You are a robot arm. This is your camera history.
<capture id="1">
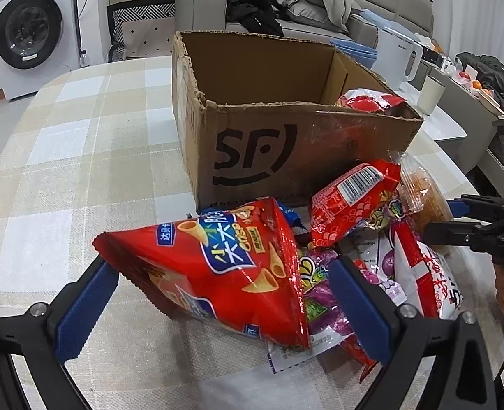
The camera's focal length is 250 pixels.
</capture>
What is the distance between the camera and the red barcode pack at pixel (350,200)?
approx. 180 millimeters

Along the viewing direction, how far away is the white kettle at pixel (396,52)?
approx. 835 millimeters

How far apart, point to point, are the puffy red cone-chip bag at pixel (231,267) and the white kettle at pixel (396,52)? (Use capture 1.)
approx. 1194 millimeters

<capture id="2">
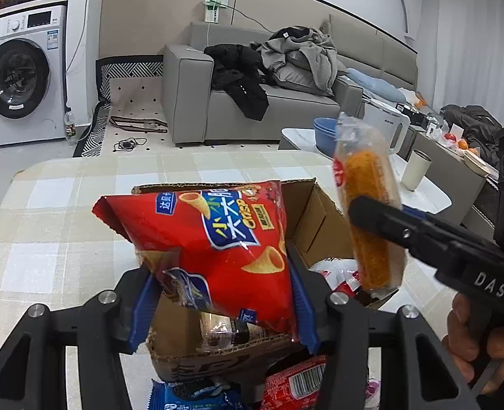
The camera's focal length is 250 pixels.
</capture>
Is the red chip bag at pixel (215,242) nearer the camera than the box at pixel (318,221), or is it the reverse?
the red chip bag

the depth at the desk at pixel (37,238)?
approx. 273 millimeters

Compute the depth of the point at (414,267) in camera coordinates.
approx. 408 millimeters

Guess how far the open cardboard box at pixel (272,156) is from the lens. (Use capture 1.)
approx. 182 millimeters

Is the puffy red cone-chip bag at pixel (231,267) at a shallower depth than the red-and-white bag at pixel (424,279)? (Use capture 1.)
yes

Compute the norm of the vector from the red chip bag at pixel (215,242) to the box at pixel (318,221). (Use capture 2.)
approx. 256 millimeters

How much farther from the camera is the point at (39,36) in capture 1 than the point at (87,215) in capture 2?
605 millimeters

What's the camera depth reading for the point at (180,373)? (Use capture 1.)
approx. 137 millimeters

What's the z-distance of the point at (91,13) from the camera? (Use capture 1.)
approx. 1045 millimeters

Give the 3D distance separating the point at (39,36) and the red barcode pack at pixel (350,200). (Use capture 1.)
approx. 1998 millimeters

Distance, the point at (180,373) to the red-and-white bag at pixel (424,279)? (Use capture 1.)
approx. 188 millimeters

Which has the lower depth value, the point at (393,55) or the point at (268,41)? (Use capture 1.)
the point at (268,41)

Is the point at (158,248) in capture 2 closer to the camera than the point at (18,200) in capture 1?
yes

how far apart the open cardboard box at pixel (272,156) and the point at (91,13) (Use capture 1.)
approx. 1819 millimeters

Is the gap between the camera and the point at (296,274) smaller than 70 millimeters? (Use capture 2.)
no

